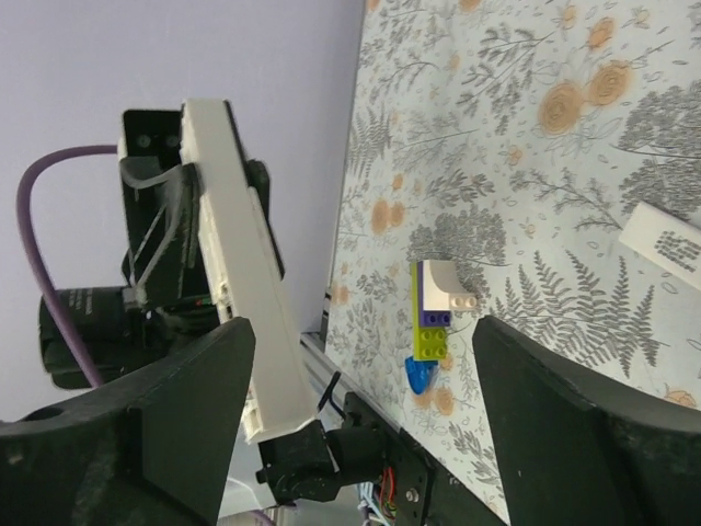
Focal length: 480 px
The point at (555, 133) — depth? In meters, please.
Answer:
0.358
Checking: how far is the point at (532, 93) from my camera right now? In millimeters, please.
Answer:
380
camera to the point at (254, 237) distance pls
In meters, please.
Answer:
0.194
